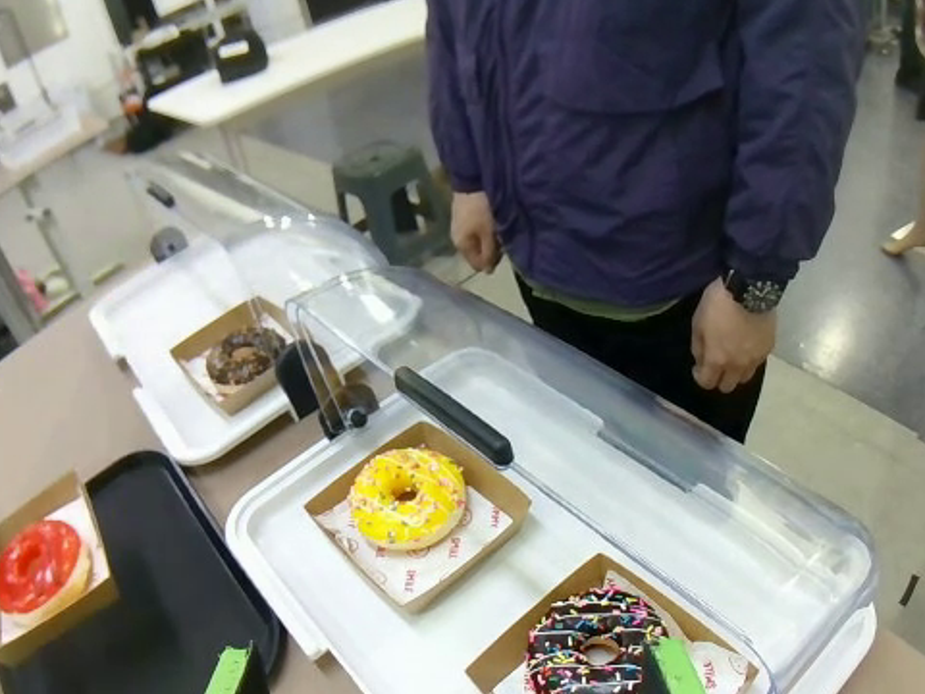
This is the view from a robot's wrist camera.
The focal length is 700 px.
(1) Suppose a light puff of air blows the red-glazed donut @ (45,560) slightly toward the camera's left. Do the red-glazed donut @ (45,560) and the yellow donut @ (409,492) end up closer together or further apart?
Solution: further apart
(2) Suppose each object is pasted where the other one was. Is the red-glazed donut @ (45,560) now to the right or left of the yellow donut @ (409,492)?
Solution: right
